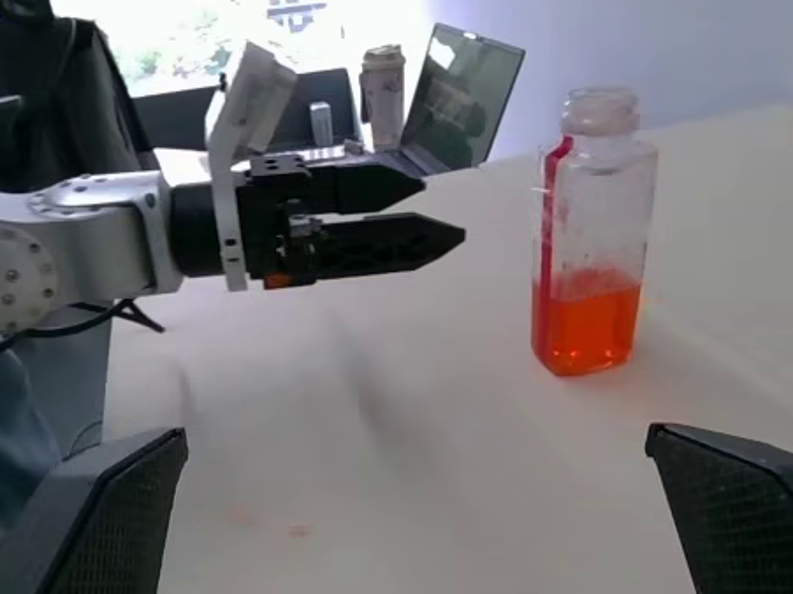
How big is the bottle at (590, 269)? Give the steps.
True size ≈ 15.7 cm
Opposite edges: (582, 373), (605, 87)
Size in the image = √((605 − 582)² + (373 − 87)²) = 287 px
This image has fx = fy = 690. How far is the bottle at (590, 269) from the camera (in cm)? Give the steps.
Depth = focal length × true size / size in the image = 690 × 15.7 / 287 = 37.7 cm
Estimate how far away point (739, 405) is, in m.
0.37
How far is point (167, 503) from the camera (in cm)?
9.5
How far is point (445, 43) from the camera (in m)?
1.03
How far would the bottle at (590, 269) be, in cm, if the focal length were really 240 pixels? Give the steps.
Depth = focal length × true size / size in the image = 240 × 15.7 / 287 = 13.1 cm
